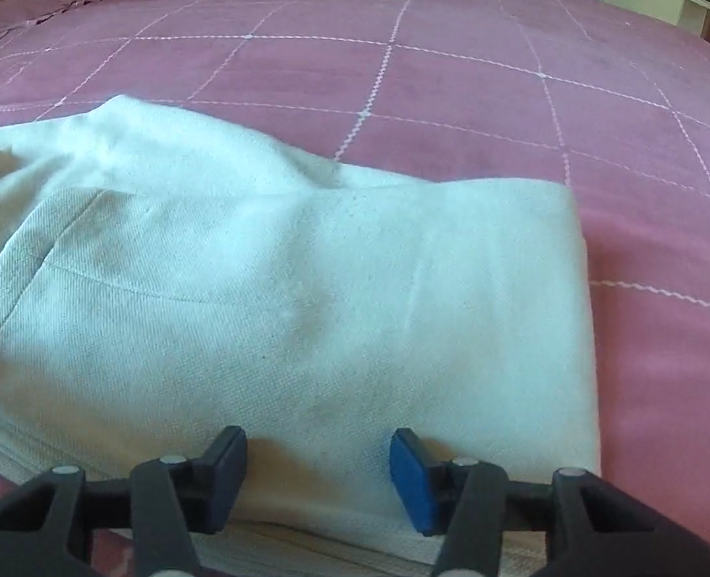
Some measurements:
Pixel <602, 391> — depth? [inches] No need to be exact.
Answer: 7 inches
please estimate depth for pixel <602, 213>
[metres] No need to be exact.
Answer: 0.28 metres
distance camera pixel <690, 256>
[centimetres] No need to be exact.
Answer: 26 centimetres
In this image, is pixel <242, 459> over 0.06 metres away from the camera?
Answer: yes
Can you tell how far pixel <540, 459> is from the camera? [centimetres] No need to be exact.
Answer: 14 centimetres
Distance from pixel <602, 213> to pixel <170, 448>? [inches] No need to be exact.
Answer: 11 inches
